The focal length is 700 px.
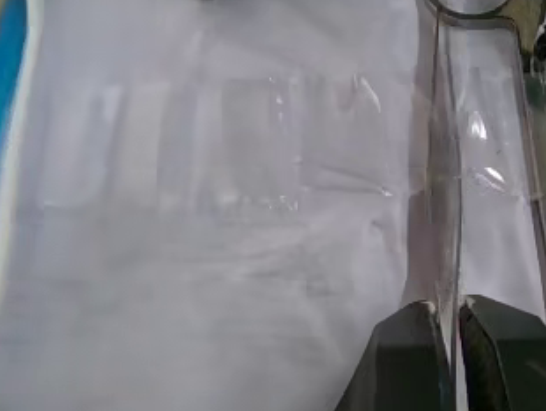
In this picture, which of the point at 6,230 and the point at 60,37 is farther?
the point at 60,37

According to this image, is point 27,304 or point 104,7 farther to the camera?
point 104,7

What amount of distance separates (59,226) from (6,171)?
1.7cm

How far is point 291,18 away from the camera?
16.2 cm

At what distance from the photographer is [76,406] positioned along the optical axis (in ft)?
0.364

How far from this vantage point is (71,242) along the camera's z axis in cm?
13.1

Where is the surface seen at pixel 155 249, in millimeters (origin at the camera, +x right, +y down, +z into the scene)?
(-20, 8, 128)

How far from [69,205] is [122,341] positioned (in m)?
0.032

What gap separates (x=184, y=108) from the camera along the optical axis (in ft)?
0.494

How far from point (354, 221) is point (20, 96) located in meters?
0.075

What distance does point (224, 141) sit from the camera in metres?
0.143

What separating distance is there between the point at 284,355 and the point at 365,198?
0.034 metres

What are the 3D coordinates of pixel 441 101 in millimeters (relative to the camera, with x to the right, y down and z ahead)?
(34, -21, 139)

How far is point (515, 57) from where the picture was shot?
0.143 metres

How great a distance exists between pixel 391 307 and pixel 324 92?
5.3 cm

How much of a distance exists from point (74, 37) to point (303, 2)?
0.170ft

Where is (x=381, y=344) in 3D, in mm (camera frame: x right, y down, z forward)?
(13, 16, 79)

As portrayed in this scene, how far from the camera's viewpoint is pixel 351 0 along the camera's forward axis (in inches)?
6.39

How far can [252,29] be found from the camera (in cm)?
16.2

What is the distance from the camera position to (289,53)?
0.512ft
